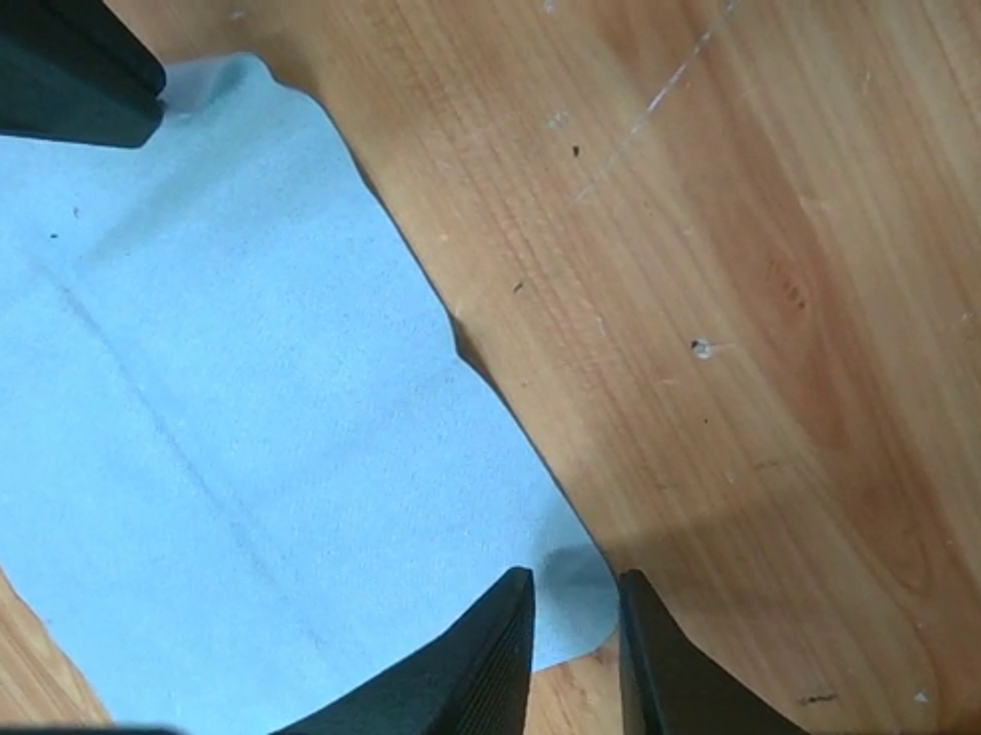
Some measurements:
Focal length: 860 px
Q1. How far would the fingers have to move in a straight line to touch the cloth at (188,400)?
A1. Approx. 8.3 cm

